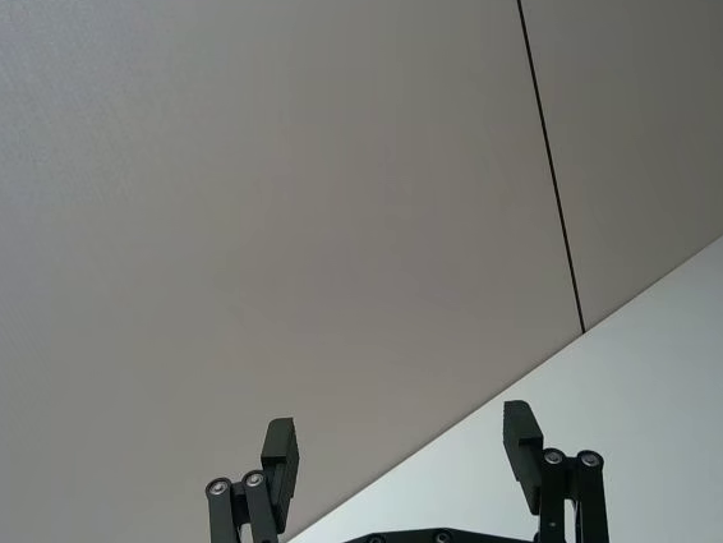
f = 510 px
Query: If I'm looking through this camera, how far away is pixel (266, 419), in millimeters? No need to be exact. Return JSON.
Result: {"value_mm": 355}
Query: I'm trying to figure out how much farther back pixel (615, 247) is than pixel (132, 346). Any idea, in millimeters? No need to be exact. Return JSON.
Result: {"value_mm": 203}
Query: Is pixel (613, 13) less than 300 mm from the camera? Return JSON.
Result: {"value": false}
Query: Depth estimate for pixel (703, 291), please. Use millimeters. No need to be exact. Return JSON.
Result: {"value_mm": 504}
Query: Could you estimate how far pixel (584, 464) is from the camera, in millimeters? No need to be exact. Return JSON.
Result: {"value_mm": 151}
